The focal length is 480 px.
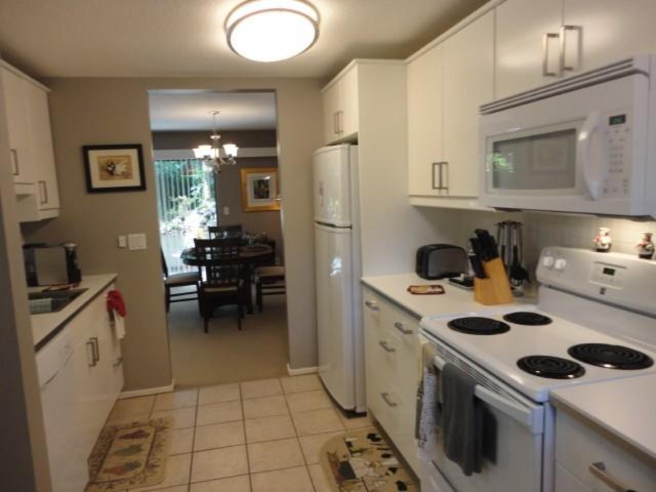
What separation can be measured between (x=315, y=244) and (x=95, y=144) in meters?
1.65

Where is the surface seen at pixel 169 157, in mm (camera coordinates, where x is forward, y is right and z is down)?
(7039, -2309, -1287)

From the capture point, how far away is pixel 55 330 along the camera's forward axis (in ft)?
6.83

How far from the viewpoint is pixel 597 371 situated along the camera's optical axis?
1.38m

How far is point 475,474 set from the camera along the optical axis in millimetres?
1594

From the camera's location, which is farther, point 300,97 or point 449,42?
point 300,97

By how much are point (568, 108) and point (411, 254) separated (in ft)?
5.12

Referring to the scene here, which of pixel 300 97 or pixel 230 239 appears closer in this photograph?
pixel 300 97

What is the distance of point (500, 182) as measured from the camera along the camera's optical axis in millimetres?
1849

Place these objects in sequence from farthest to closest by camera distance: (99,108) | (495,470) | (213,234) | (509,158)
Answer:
(213,234) → (99,108) → (509,158) → (495,470)

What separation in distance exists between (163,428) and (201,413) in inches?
10.1

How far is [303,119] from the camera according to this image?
11.5 feet

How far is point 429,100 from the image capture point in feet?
8.32

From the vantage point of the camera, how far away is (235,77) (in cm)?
342

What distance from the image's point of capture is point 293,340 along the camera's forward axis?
3.69m

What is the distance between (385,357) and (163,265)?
11.3ft

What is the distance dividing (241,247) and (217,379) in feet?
6.07

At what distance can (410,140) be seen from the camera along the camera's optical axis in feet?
9.20

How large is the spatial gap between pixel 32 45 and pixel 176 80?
0.96 meters

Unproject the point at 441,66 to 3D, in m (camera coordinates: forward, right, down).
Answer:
(2.39, 0.56, -0.89)

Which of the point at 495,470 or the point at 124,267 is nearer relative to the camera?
the point at 495,470

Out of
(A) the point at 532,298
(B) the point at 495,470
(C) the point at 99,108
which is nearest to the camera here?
(B) the point at 495,470

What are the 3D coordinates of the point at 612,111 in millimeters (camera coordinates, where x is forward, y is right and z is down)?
(1322, 777, -366)
